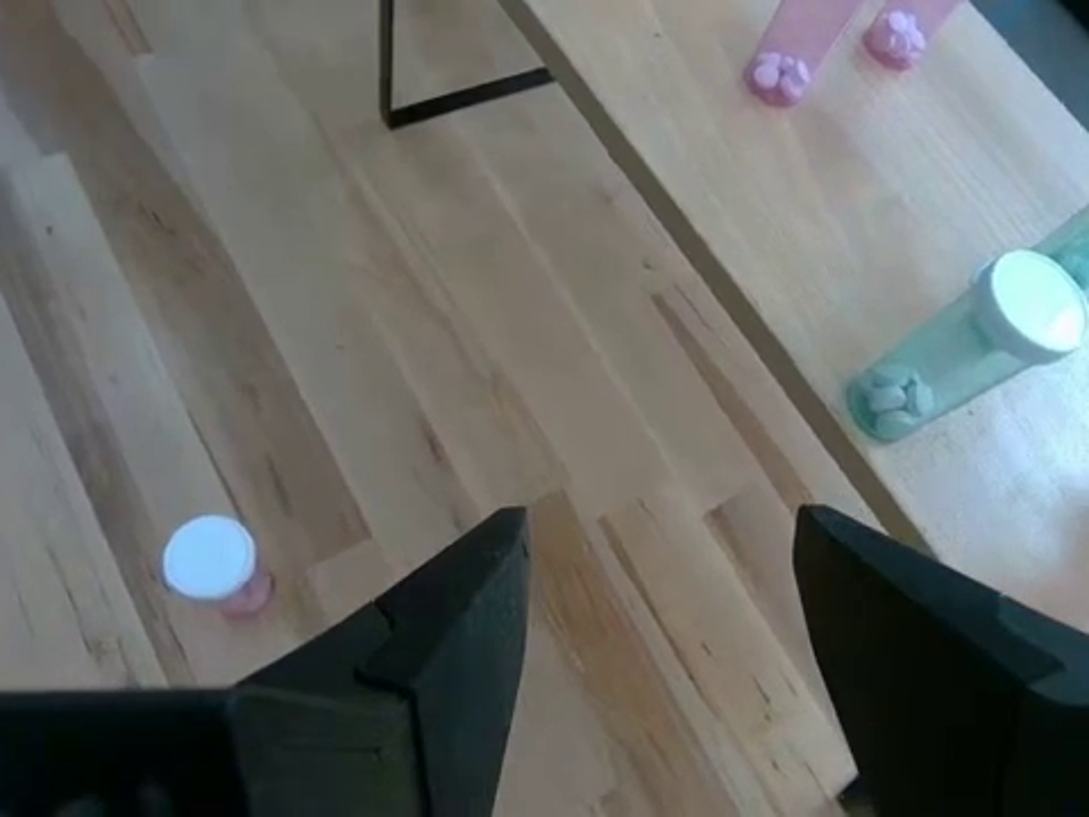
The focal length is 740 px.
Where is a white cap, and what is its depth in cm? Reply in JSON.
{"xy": [209, 559], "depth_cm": 23.1}
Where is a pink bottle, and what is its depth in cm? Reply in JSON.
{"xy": [779, 48], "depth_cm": 26.0}
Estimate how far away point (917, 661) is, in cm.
7.3
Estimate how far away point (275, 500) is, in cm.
30.2
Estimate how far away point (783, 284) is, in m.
0.23
